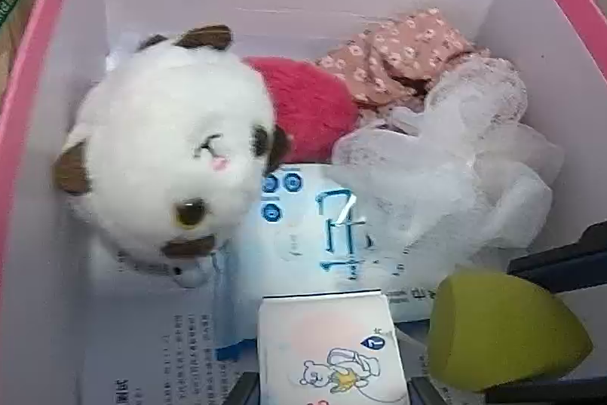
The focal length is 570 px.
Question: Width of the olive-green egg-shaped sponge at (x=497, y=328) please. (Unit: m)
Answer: Close to 0.032 meters.

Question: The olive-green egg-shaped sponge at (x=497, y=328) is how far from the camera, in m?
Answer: I'd say 0.162 meters.

